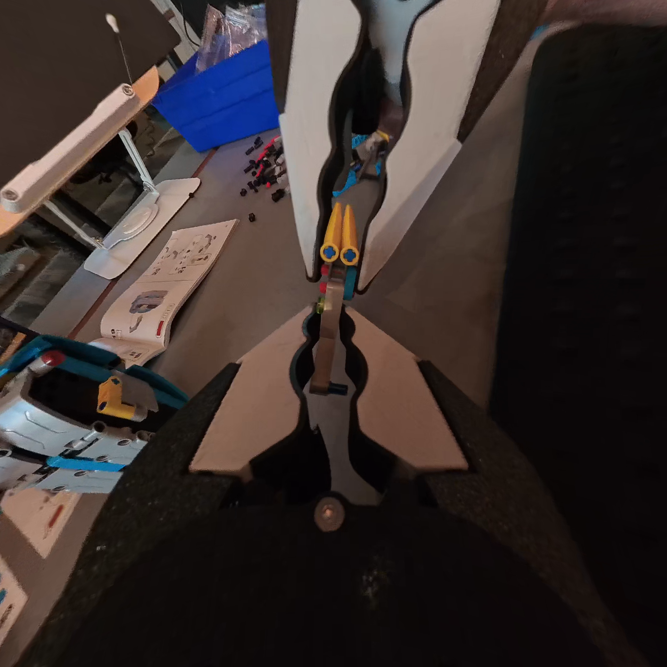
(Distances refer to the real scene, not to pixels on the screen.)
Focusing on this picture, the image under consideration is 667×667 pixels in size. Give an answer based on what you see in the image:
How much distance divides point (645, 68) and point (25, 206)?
1.920ft

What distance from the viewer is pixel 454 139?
9.7 cm

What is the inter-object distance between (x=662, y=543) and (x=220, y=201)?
49.8 cm

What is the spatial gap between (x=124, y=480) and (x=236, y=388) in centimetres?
3.2

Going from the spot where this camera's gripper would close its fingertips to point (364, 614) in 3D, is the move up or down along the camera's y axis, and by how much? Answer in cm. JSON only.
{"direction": "down", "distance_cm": 5.5}

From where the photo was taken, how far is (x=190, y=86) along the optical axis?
440 mm

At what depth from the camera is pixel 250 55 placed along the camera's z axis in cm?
37.7

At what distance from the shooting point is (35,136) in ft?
1.057

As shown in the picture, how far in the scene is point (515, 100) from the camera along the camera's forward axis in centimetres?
26.6

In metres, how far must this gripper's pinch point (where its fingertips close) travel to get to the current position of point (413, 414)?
0.087

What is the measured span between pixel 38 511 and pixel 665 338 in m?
0.446

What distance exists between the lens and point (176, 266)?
359mm

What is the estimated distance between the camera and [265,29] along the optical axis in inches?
17.41

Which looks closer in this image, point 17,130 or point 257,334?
point 257,334

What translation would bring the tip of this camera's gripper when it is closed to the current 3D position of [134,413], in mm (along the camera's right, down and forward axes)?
(-116, 61, 11)

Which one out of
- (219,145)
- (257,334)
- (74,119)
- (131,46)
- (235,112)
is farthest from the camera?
(219,145)

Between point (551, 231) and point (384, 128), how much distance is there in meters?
0.114

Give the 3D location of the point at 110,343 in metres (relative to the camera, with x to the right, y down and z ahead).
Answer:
(-0.254, 0.011, 0.319)

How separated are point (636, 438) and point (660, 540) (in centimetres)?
3.3

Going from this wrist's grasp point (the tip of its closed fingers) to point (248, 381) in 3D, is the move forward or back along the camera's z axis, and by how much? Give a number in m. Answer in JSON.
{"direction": "back", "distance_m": 0.067}

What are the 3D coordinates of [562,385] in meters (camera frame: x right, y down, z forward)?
(0.103, 0.023, 0.125)

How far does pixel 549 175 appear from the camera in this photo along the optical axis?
18.6cm

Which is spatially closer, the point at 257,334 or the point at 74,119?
the point at 257,334

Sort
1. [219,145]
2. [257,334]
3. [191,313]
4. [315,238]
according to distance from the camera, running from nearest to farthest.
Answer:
[315,238] → [257,334] → [191,313] → [219,145]

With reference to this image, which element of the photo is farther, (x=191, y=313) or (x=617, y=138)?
(x=191, y=313)

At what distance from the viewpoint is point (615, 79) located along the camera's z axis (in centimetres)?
20.2

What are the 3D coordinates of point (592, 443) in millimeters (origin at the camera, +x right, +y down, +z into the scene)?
(103, 44, 112)
